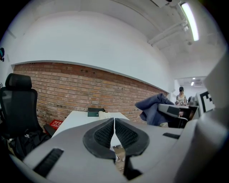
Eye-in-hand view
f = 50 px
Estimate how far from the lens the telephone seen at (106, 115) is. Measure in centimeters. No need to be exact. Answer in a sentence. It's about 65 cm away.
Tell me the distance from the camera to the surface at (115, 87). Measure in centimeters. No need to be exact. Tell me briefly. Around 95 cm.
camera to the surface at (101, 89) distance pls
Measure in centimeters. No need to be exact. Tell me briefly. Somewhere near 86 cm.
